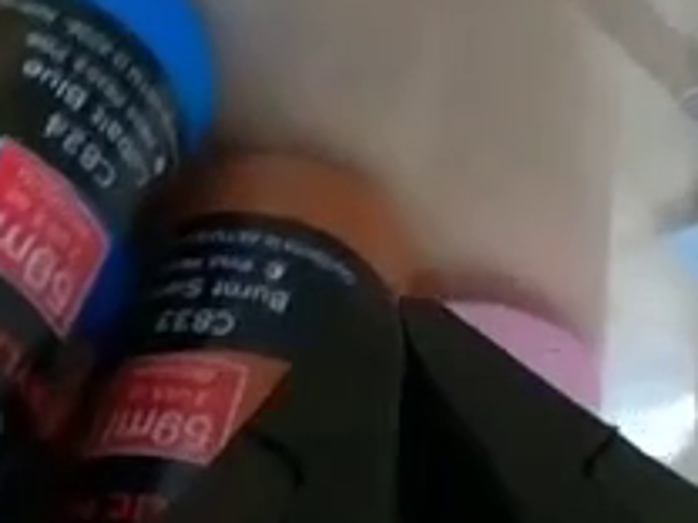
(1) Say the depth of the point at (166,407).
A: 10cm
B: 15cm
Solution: A
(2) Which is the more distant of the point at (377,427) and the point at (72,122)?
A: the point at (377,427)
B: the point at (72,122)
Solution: B
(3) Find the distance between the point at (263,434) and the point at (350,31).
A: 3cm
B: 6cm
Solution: B
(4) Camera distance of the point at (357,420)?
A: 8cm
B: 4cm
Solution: A
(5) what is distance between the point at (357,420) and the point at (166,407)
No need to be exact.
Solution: 3cm
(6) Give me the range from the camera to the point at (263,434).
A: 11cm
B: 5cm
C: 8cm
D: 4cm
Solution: C
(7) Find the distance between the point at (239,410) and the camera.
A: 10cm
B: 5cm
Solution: A
